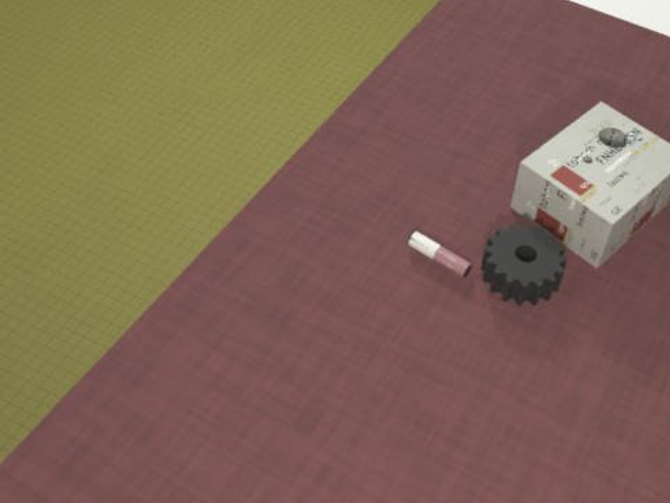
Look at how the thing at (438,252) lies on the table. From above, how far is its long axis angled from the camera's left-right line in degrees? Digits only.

39

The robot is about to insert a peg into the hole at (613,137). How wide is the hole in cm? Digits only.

2

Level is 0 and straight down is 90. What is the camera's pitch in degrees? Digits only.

50

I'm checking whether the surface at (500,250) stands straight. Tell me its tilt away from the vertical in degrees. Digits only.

89

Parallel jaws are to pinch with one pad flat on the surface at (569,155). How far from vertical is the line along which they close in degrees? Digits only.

0

